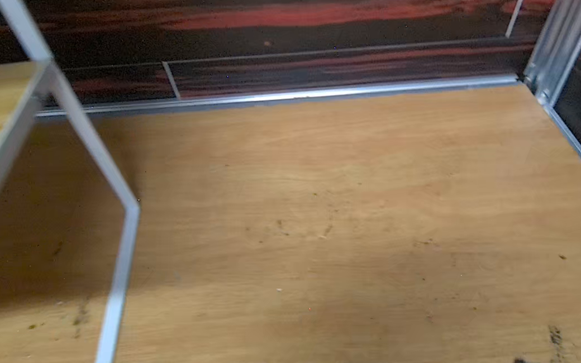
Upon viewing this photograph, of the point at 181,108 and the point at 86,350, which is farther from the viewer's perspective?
the point at 181,108

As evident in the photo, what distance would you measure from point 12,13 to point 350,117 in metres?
0.32

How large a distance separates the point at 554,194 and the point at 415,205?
0.459 ft

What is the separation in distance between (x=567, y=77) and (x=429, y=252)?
33.0cm

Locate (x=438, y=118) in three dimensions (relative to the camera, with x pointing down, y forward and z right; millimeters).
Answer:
(-71, 436, 179)

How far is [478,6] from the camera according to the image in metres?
0.44

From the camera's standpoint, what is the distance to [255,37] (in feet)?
1.52

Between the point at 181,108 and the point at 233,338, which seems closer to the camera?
the point at 233,338

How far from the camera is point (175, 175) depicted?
41.5 centimetres

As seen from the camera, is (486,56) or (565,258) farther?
(486,56)

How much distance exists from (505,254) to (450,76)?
0.924 feet

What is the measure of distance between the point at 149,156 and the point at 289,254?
20.6cm

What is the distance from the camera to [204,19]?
44.7cm

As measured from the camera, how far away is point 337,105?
18.46 inches

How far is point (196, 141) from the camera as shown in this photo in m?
0.45

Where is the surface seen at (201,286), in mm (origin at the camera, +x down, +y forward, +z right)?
(82, 326, -73)

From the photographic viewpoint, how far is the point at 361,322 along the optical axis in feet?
0.96

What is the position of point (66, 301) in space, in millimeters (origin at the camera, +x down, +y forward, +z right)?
(92, 331, -184)

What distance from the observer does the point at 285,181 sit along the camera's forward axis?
0.40 metres

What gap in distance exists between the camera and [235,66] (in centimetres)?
49.4

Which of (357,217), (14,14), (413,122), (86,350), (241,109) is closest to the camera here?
(14,14)

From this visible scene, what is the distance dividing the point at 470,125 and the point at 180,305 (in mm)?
356

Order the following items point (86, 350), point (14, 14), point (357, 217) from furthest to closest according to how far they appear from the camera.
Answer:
point (357, 217)
point (86, 350)
point (14, 14)
